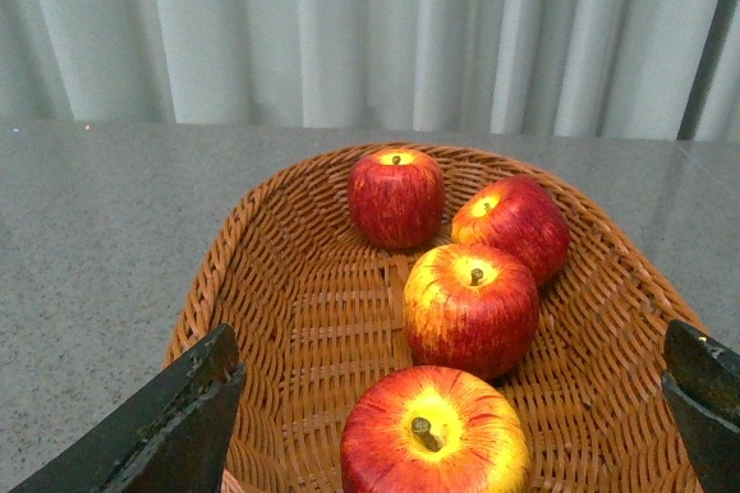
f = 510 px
Operator: I need the distance from the fingertips to the red apple at (x=394, y=183).
Robot: 0.244 meters
Operator: Tell me which way, left or right, the TCP should go for the apple basket at (x=309, y=298).
Robot: Left
Operator: How far ahead, along the approach direction, is the apple basket at (x=309, y=298) from the gripper fingers?
Robot: 0.188 meters
